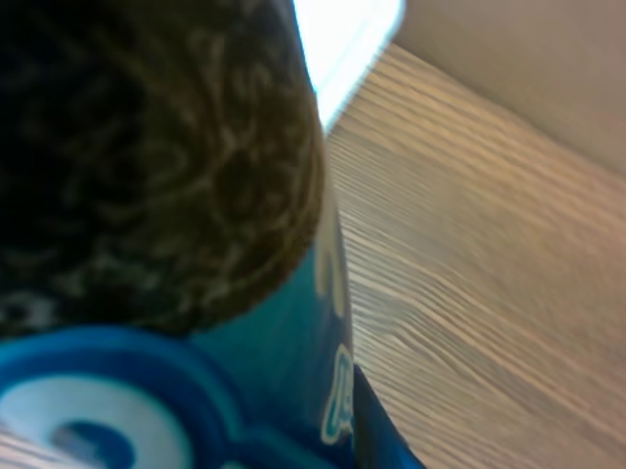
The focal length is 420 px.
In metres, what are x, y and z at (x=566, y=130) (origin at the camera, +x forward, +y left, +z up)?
(0.291, -0.174, 0.071)

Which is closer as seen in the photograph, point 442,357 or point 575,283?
point 442,357

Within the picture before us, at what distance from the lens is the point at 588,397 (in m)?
0.246

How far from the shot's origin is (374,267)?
9.34 inches

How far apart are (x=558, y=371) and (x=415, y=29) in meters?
0.225

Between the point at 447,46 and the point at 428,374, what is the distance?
0.201 meters

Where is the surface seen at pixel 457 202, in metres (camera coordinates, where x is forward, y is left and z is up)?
(0.260, -0.088, 0.020)

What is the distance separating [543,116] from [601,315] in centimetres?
13.4

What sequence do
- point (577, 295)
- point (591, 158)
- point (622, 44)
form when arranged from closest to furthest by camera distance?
1. point (622, 44)
2. point (577, 295)
3. point (591, 158)

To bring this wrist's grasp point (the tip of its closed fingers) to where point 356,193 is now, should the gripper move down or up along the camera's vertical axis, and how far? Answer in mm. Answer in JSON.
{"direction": "up", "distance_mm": 58}

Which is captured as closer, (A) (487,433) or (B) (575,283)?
(A) (487,433)

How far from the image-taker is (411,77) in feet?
0.906

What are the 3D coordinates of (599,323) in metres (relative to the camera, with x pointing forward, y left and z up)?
(0.260, -0.175, -0.055)

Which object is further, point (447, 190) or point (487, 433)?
point (447, 190)

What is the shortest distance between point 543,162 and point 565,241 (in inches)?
2.14

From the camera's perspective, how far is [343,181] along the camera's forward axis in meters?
0.246

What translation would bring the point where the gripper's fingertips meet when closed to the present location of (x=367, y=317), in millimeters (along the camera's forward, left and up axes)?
(134, -31, -10)

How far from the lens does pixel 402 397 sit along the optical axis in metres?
0.222

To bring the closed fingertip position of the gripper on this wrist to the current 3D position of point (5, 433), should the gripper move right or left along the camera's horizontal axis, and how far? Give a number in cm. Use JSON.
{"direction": "left", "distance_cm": 13.2}

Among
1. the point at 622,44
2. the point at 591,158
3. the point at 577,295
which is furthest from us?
the point at 591,158

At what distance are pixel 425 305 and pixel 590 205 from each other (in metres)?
0.141

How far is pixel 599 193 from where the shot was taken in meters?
0.286

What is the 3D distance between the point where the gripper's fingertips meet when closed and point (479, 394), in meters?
0.174

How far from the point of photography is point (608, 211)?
0.283 m

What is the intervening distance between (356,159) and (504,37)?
11.3 cm

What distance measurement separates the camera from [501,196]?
0.879 feet

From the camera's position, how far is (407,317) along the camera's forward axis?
23.4 centimetres
